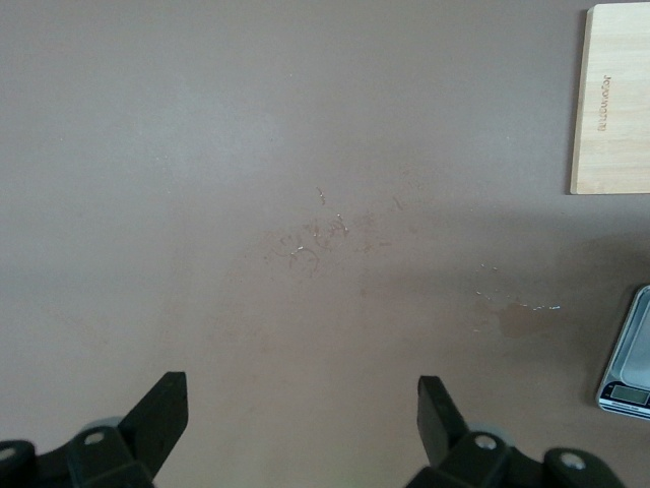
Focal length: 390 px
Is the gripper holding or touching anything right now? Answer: No, it's empty.
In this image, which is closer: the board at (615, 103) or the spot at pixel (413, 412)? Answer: the board at (615, 103)
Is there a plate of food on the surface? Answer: No, there isn't.
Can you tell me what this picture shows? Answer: Two black gripper fingers are over a plain greyish-beige surface with some wet smudges, with part of a pale wooden board and a silver device with a small display at the right edge.
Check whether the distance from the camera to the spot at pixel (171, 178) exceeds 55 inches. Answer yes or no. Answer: no
